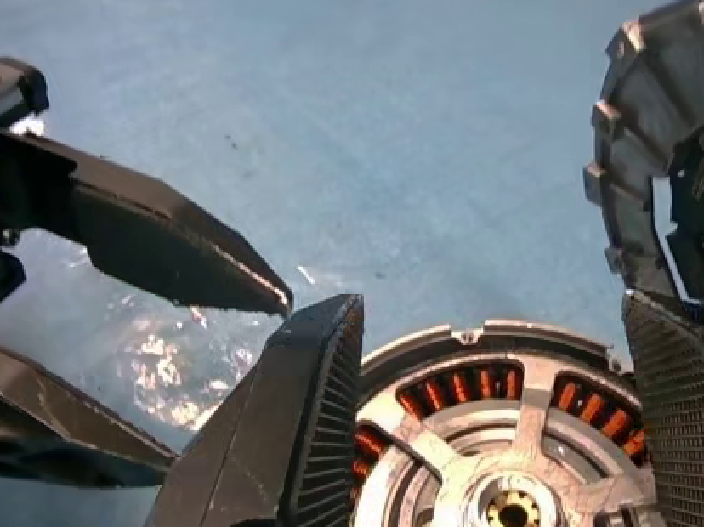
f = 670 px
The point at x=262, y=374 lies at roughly 8.0 cm from the camera.
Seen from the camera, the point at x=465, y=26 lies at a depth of 34.5 cm.
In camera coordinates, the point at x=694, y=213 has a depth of 11.7 cm.
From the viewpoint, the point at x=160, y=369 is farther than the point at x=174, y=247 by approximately 5.5 cm.
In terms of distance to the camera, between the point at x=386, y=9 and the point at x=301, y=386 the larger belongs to the point at x=386, y=9.
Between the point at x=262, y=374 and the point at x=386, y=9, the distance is 32.5 cm.
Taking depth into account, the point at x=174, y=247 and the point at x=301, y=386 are 8.6 cm apart.
